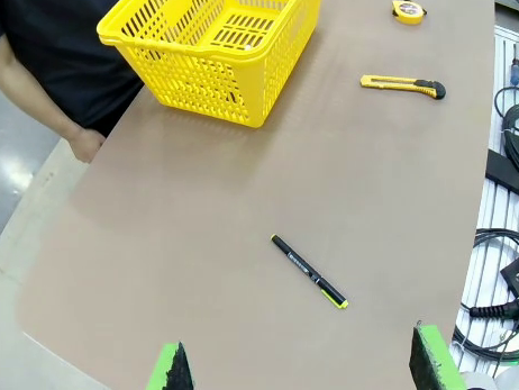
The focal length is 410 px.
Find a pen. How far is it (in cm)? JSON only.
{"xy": [336, 298], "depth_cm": 49.6}
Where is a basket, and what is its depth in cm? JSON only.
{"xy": [214, 32], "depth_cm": 72.3}
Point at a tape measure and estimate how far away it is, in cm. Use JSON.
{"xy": [406, 9], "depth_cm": 70.4}
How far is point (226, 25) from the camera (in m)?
0.733
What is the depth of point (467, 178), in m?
0.558
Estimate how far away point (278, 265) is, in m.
0.526
